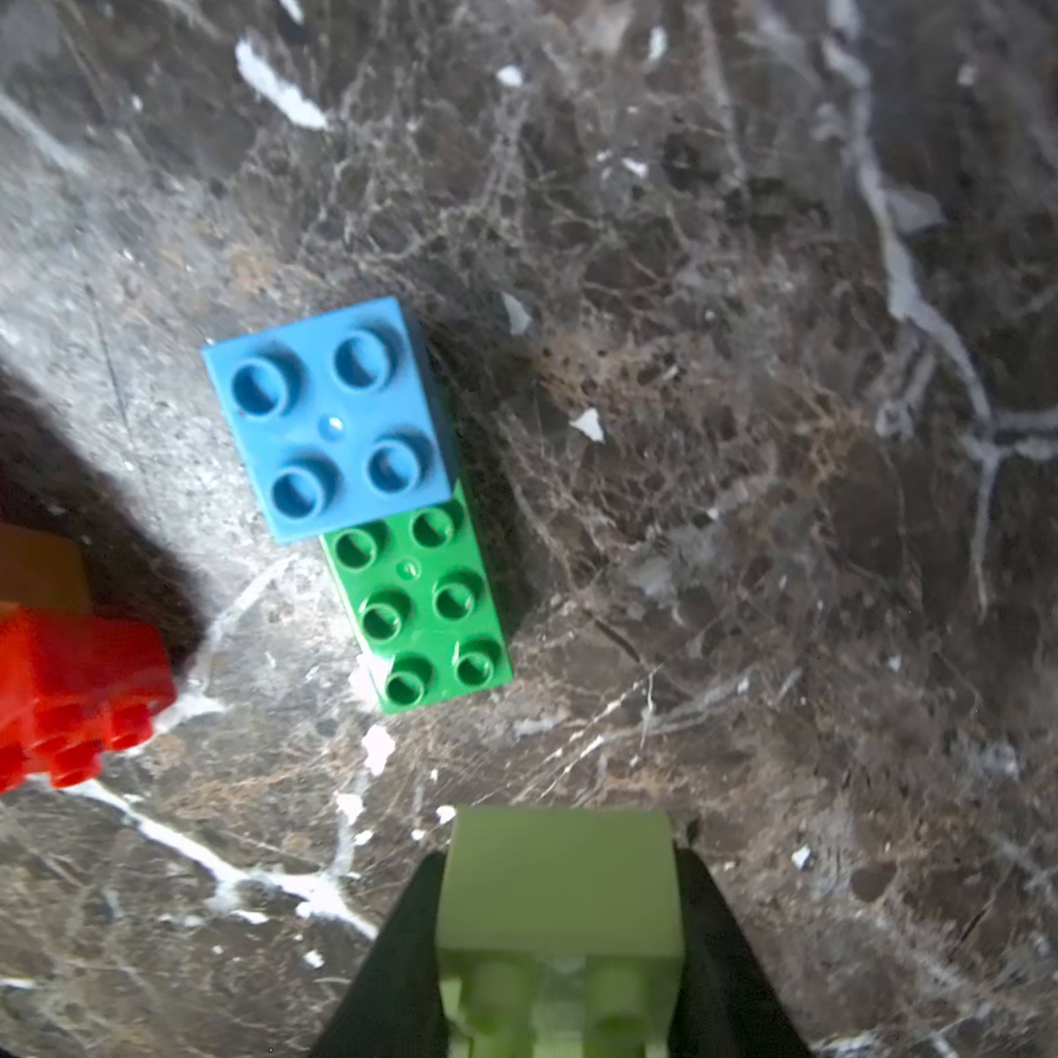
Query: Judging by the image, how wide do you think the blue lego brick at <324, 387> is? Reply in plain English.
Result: That'd be about 33 millimetres.
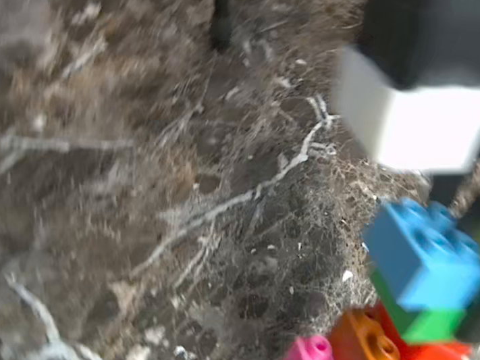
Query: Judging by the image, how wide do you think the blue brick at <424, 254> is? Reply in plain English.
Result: That'd be about 33 millimetres.
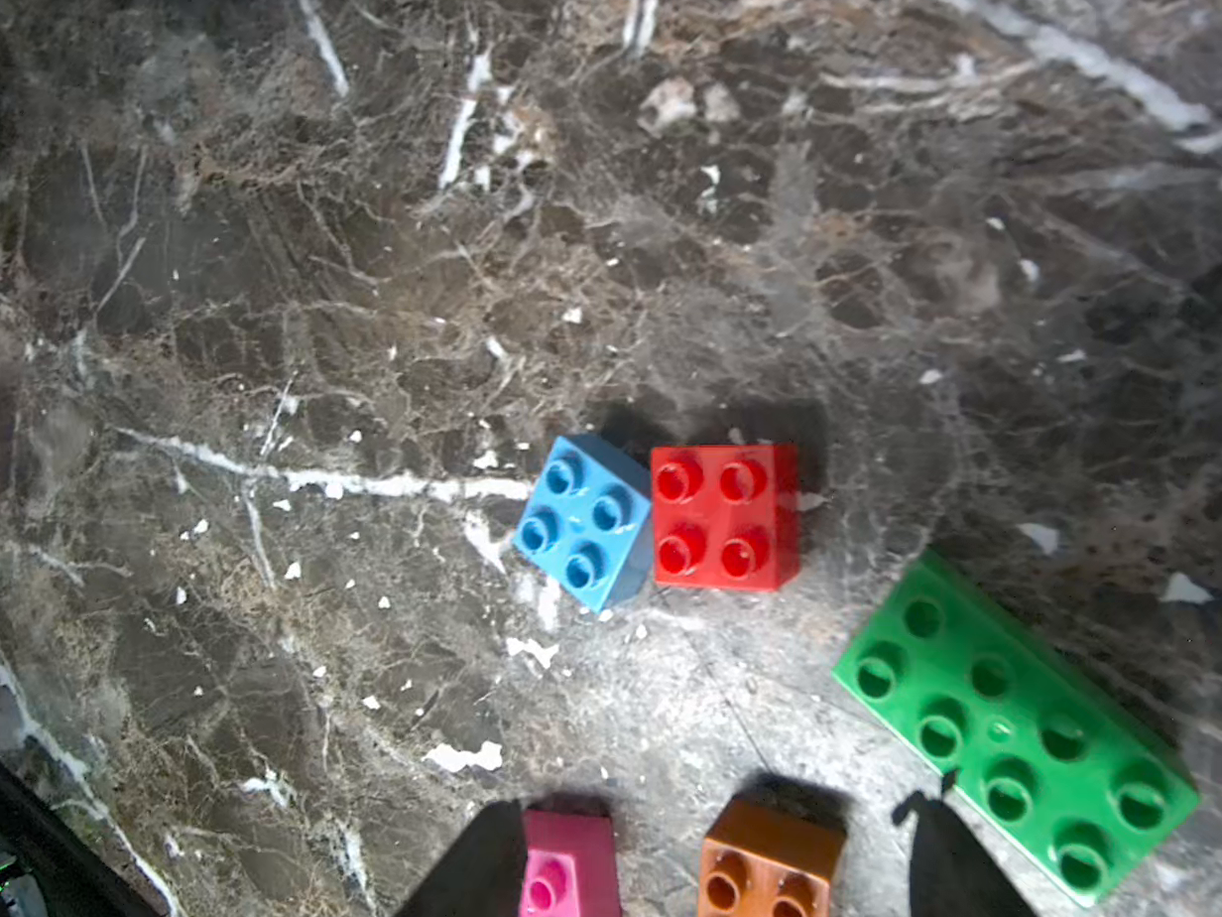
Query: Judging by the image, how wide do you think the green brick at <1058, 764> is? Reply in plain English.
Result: That'd be about 33 millimetres.
